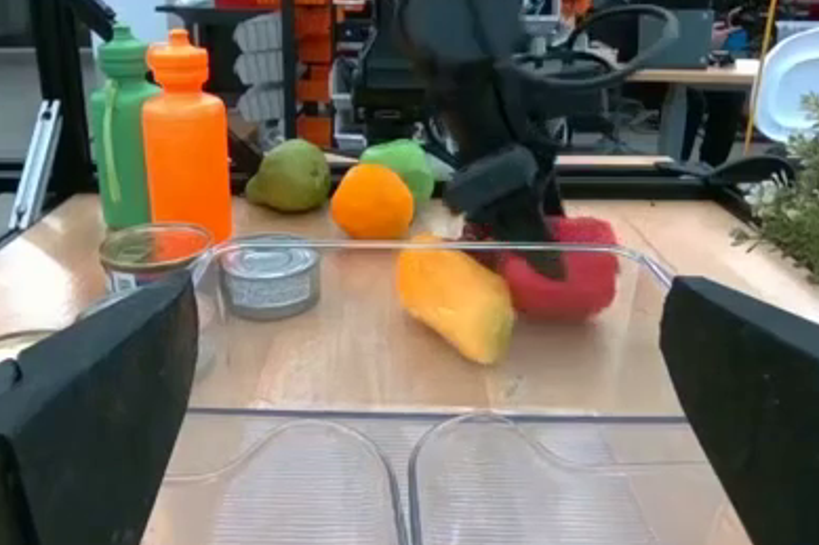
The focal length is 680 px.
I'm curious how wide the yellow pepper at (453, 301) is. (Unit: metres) 0.057 metres
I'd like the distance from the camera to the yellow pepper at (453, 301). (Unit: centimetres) 45.0 centimetres
